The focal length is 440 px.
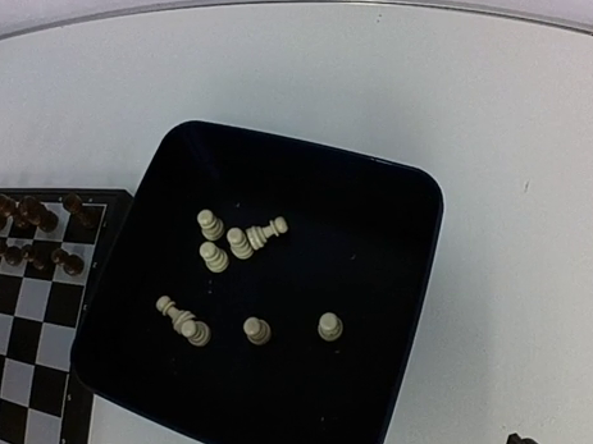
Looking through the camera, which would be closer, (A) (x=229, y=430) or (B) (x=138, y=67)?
(A) (x=229, y=430)

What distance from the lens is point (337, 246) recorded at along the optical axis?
0.297 m

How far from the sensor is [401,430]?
0.244m

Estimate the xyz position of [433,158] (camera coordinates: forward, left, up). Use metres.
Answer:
(0.318, -0.102, 0.049)

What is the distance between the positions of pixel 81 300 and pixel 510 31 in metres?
0.441

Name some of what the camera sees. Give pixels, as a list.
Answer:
- dark blue tray (389,369)

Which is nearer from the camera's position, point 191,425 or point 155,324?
point 191,425

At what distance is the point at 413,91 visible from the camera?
1.133 feet

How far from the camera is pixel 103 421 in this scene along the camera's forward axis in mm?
265

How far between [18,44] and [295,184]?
0.440 metres

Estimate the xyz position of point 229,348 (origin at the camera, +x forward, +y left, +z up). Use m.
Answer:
(0.276, 0.044, -0.082)

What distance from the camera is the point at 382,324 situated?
270 millimetres

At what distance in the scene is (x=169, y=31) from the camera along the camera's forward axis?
41.3 centimetres

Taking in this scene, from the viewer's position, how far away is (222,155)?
0.299 meters

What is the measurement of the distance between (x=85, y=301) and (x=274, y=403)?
0.498ft

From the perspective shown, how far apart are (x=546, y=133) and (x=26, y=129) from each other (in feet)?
1.587

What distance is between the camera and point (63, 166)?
35.8 cm
